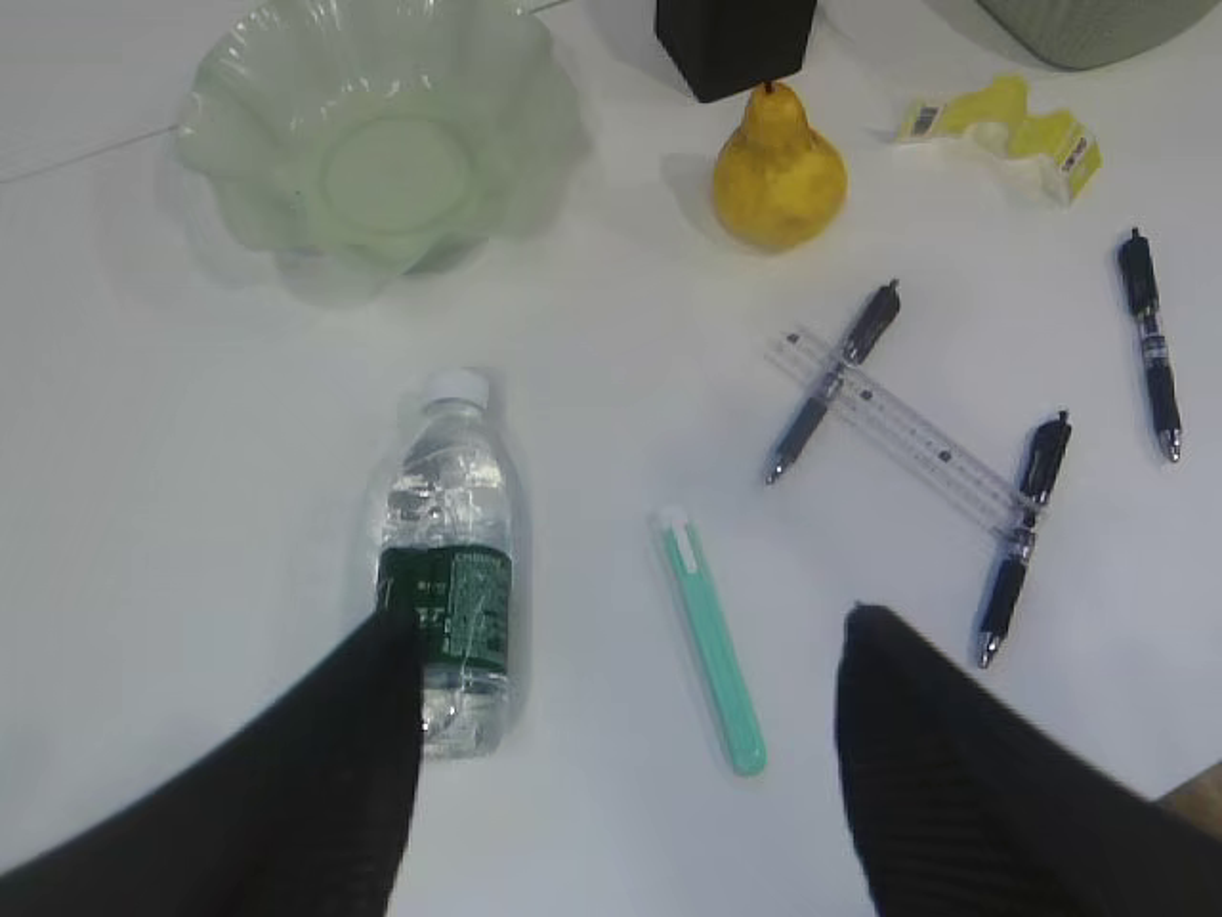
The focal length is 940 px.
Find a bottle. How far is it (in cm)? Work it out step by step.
Pixel: (447, 530)
Opposite edges: (441, 757), (450, 371)
Apparent span = √((450 − 441)² + (757 − 371)²) = 386 px
Real span ≈ 18.0 cm
Distance from the camera = focal length × real span ÷ apparent span = 940 × 18.0 ÷ 386 = 43.8 cm
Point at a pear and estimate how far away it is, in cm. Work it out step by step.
Pixel: (778, 176)
Opposite edges: (728, 143), (843, 203)
Apparent span = √((843 − 728)² + (203 − 143)²) = 130 px
Real span ≈ 7.1 cm
Distance from the camera = focal length × real span ÷ apparent span = 940 × 7.1 ÷ 130 = 51.3 cm
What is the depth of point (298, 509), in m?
0.477
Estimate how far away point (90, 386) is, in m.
0.508
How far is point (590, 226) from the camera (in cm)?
55.5
